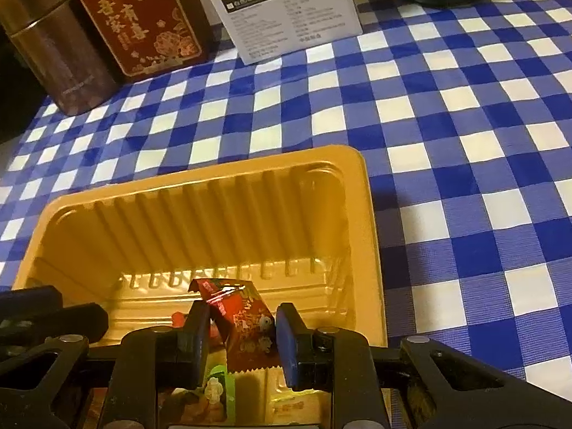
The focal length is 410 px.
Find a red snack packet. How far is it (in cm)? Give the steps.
Location: (245, 323)
Edges: (219, 330), (266, 307)
Size in pixels = √((266 − 219)² + (330 − 307)²) = 52 px
Physical size ≈ 1.9 cm
Depth = focal length × physical size ÷ size in pixels = 410 × 1.9 ÷ 52 = 15.0 cm
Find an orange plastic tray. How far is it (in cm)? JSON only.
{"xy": [288, 224], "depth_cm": 24.3}
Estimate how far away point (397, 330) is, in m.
0.202
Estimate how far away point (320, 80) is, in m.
0.360
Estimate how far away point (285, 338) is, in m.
0.111
